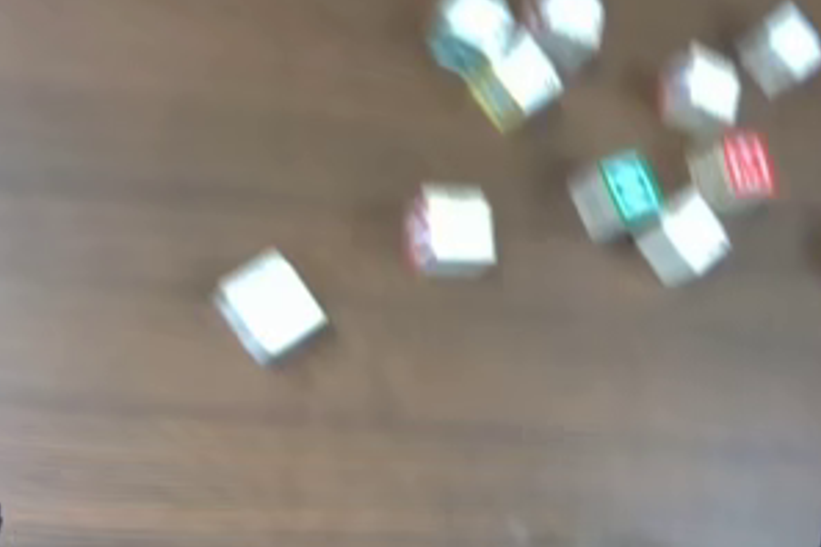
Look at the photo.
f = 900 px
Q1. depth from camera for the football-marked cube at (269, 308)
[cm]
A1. 37.6 centimetres

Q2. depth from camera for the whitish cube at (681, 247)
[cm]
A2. 45.5 centimetres

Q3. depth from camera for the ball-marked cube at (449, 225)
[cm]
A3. 41.4 centimetres

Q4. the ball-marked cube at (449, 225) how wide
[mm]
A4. 40 millimetres

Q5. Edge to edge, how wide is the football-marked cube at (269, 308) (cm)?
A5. 3.6 centimetres

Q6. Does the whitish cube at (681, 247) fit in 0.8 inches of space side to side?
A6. no

